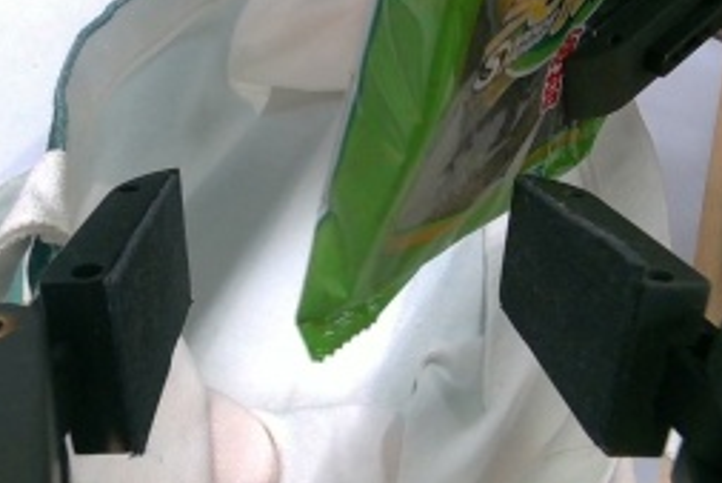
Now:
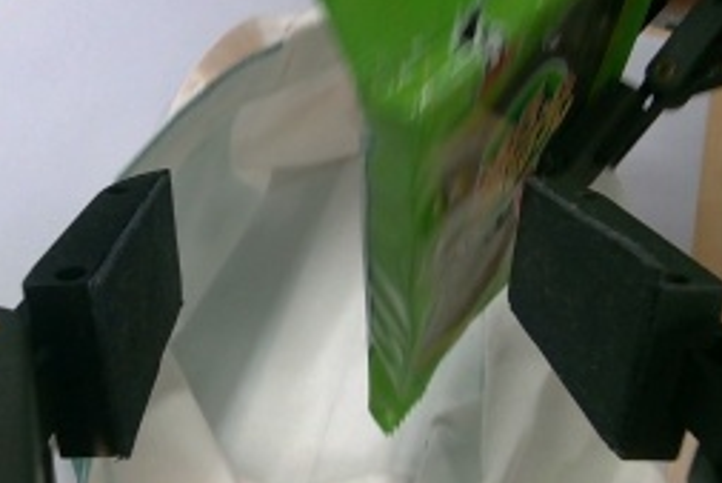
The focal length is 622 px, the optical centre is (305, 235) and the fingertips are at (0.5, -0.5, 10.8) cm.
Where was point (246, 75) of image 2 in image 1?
out of view
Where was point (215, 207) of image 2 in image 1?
[206, 105]
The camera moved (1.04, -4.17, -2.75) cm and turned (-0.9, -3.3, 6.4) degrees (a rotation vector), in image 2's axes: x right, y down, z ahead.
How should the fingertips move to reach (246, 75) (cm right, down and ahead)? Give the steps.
Same point in image 1: out of view, so can't triangulate
Depth ≈ 23.8 cm
Right of the camera = (x - centre x) · depth / focal length = (246 - 305) · 23.8 / 622 = -2.3 cm
Down from the camera = (y - centre y) · depth / focal length = (75 - 235) · 23.8 / 622 = -6.1 cm
From the fingertips = (right, down, depth) - fingertips = (-2.3, -6.1, 23.8) - (0.5, -0.5, 10.8) = (-2.8, -5.6, 13.0) cm
Between the fingers? no
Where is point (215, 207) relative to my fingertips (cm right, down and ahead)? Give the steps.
Same point in image 1: (206, 105)
Lens distortion: small
With the camera's turn undone = (206, 105) rotated by (0.9, 3.3, -6.4) degrees = (228, 106)
Shift in y = 106 - 207 = -101 px
Pixels from centre = 106 - 235 = -129 px
Depth = (focal length · move down - pixels from centre · move ahead) / shift = (622 · (-4.17) - (-129) · (-2.75)) / (-101) = (-2593.74 - 354.75) / (-101) = -2948.49 / (-101) = 29.2 cm
Right of the camera = (x - centre x) · depth / focal length = (215 - 305) · 29.2 / 622 = -4.2 cm
Down from the camera = (y - centre y) · depth / focal length = (207 - 235) · 29.2 / 622 = -1.3 cm
From the fingertips = (right, down, depth) - fingertips = (-4.2, -1.3, 29.2) - (0.5, -0.5, 10.8) = (-4.7, -0.8, 18.4) cm
Between the fingers? no
